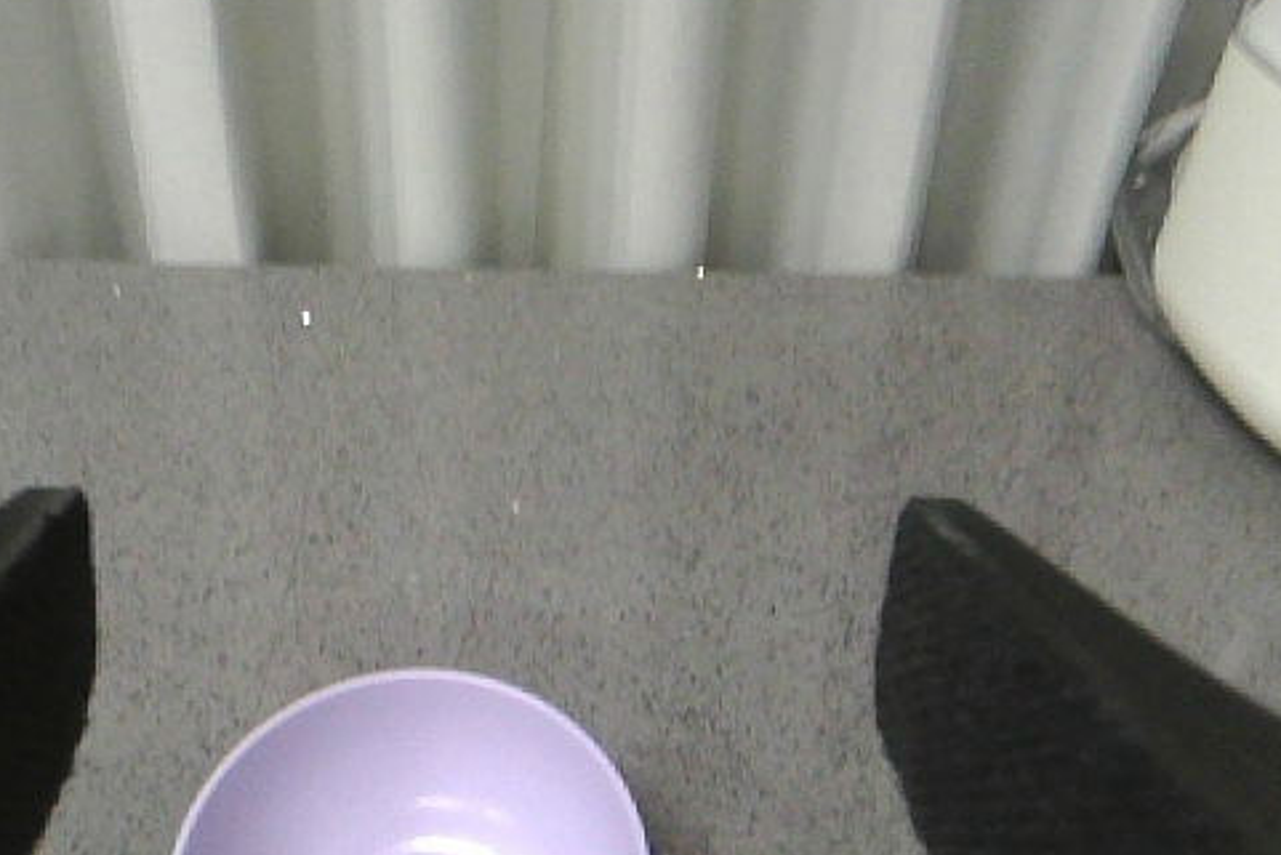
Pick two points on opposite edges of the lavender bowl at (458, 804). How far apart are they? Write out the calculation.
True span ≈ 12.9 cm
Opposite edges: (195, 804), (632, 804)
Span in pixels = 632 − 195 = 437 px
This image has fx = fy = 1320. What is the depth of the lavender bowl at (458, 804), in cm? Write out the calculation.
Distance = focal length × true span / span in pixels = 1320 × 12.9 / 437 = 39.0 cm
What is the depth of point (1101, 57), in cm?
69.4
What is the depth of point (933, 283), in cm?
73.4
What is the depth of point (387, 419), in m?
0.636
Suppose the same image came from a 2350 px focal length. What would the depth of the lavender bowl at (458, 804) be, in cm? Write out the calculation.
Distance = focal length × true span / span in pixels = 2350 × 12.9 / 437 = 69.4 cm
